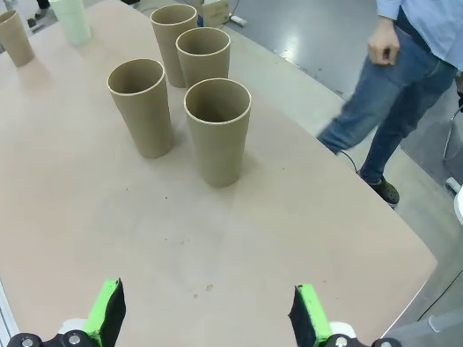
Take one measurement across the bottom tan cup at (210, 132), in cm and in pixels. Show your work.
Real span ≈ 7.3 cm
Endpoints: (191, 132), (246, 132)
Apparent span = 246 - 191 = 55 px
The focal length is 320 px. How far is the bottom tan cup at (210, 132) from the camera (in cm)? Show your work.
Depth = focal length × real span / apparent span = 320 × 7.3 / 55 = 42.5 cm
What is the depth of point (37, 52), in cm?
82.8
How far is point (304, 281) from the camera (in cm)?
41.1
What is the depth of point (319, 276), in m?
0.411
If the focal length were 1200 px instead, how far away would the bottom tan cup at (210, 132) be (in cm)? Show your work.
Depth = focal length × real span / apparent span = 1200 × 7.3 / 55 = 159.3 cm
